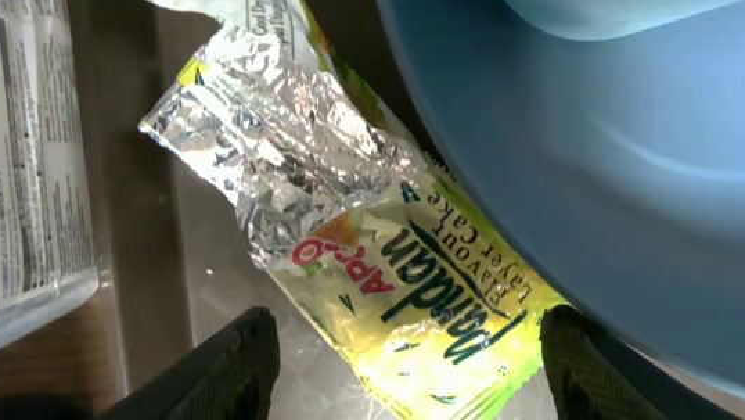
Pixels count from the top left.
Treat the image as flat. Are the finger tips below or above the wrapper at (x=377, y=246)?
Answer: below
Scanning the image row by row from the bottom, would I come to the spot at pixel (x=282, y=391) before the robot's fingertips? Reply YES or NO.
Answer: YES
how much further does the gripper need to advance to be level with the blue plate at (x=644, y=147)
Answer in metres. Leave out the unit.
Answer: 0.043
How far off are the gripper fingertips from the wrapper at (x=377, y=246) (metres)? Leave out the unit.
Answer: 0.026
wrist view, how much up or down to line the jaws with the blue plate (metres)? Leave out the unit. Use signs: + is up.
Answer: 0.024
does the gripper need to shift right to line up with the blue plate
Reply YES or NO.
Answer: YES
